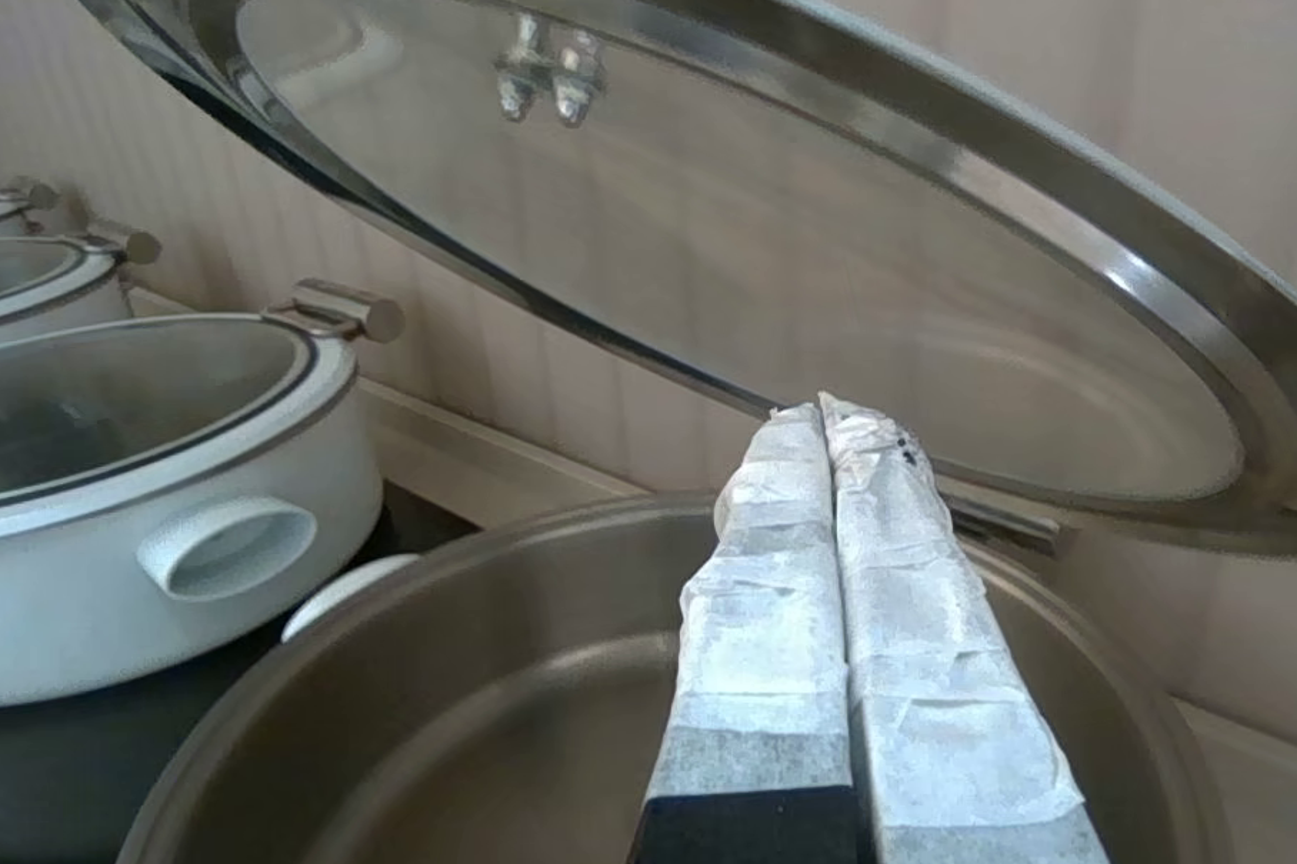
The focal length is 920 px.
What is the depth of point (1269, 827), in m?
0.385
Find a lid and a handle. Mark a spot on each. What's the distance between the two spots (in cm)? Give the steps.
Lid: at (22, 422), depth ≈ 61.3 cm
Handle: at (224, 547), depth ≈ 47.9 cm
Offset in the image plane ≈ 22.9 cm
Depth offset = 61.3 − 47.9 = 13.4 cm
Total distance = √(offset in the image plane² + depth offset²) = √(22.9² + 13.4²) = 26.5 cm
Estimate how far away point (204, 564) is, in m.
0.473
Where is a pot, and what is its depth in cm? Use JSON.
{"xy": [434, 736], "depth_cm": 39.4}
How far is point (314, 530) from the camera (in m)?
0.494
